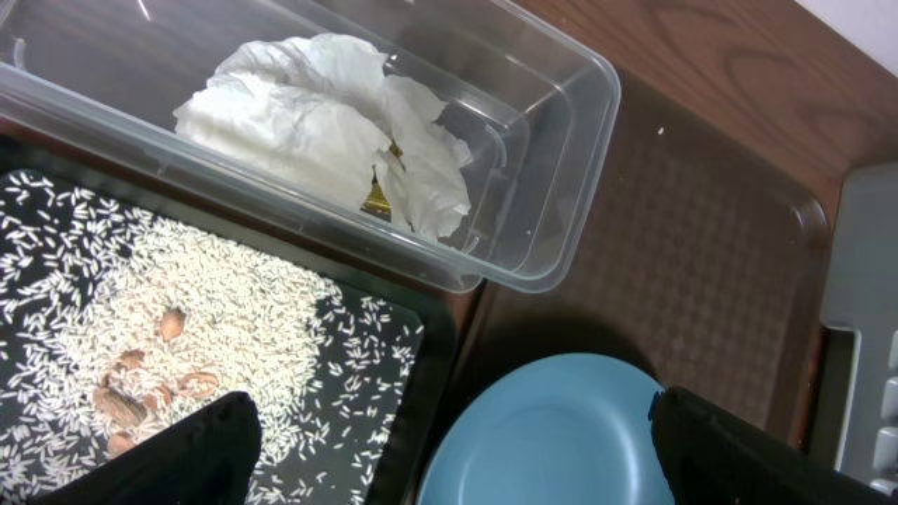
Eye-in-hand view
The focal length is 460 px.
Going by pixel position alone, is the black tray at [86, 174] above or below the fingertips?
above
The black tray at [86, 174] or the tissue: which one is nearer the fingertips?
the tissue
